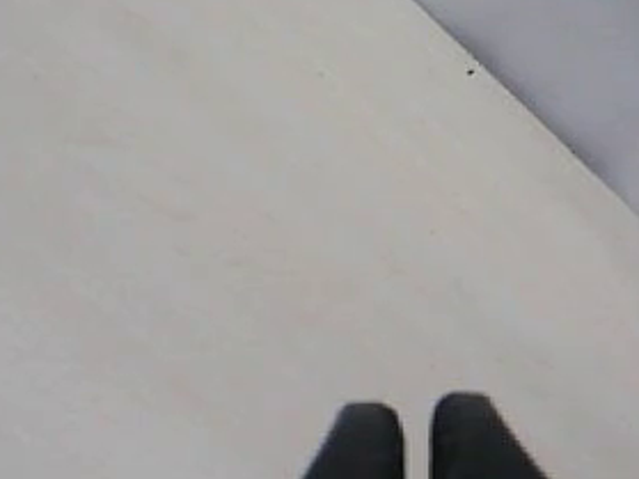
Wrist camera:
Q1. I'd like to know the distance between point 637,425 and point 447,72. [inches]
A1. 9.3

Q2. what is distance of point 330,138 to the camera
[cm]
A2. 53.0

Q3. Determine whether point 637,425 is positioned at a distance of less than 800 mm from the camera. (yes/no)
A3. yes

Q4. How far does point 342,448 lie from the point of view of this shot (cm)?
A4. 10.4

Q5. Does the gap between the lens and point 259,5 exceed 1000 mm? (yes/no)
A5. no

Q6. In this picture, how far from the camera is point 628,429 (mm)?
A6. 571

